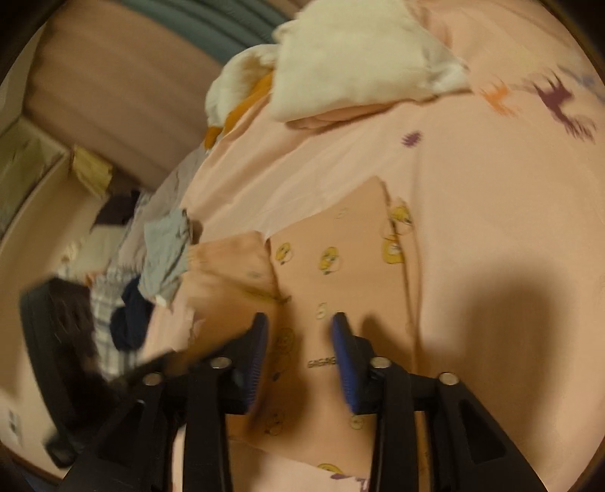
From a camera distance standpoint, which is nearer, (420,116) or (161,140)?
(420,116)

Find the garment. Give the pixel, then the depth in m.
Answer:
(340, 257), 0.183 m

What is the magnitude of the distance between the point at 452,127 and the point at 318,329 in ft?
0.72

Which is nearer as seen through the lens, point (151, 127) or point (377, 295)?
point (377, 295)

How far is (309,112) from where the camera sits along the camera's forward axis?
29.0 centimetres

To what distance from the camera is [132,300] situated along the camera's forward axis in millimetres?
599

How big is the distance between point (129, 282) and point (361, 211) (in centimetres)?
77.0

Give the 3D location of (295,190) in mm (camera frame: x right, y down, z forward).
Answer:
(-11, -94, 312)

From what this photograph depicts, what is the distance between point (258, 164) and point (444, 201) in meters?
0.36

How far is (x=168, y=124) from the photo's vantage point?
1.03 m

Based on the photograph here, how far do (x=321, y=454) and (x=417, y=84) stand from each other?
34.2cm

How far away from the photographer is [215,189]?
1.609 ft

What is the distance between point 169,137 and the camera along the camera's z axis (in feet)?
3.62

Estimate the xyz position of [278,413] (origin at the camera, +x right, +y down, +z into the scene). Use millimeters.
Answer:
(-18, 116, 146)

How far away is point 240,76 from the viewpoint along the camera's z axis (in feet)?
1.49

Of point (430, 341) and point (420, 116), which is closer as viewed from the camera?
point (430, 341)

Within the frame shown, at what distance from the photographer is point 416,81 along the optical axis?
180 mm

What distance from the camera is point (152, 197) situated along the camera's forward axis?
100.1 centimetres
